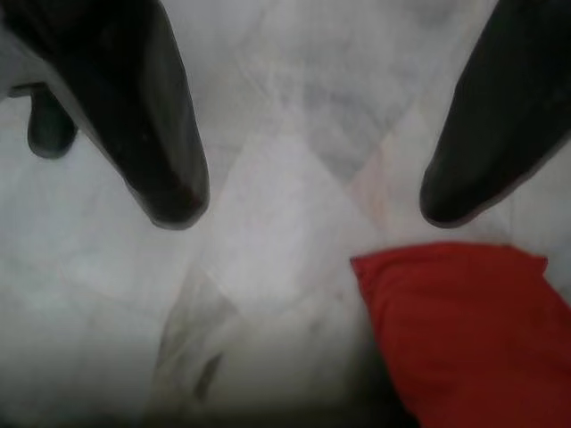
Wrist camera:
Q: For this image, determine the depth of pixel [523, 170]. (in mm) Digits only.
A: 78
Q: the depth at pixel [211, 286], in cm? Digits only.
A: 63.9
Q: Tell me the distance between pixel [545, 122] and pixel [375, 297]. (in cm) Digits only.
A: 56.3
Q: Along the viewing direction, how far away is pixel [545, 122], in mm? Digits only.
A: 72
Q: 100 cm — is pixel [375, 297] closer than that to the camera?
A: yes
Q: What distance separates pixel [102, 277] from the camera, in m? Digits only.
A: 0.614
